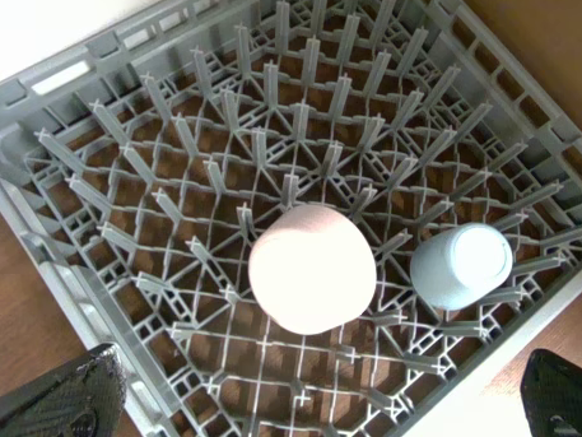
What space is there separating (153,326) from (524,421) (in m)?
0.41

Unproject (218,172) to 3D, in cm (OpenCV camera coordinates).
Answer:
(-7.4, -4.7, 43.3)

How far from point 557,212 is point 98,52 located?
542 mm

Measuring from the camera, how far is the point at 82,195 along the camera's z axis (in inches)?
15.62

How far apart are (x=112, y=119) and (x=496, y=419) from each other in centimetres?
51.2

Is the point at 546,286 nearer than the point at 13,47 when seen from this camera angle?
No

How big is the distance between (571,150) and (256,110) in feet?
1.17

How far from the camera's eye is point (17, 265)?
1.463ft

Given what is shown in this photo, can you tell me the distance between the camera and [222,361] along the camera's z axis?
16.51 inches

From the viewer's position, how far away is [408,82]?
1.702 ft

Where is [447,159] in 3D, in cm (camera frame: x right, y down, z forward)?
(19.2, -7.2, 49.3)

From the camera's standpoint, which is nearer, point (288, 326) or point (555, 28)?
point (288, 326)

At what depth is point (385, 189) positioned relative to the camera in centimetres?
47.6

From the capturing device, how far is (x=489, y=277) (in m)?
0.34

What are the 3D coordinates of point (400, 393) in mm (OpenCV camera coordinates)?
(112, 178, 414)

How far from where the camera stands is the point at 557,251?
1.525 ft

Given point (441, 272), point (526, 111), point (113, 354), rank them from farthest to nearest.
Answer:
1. point (526, 111)
2. point (441, 272)
3. point (113, 354)

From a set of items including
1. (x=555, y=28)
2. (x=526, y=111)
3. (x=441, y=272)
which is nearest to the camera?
(x=441, y=272)

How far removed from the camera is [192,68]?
50.3 centimetres

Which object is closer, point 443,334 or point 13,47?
point 13,47

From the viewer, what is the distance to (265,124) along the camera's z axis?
488mm

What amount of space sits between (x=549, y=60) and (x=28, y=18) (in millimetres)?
509

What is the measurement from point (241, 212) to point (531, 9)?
0.37 m
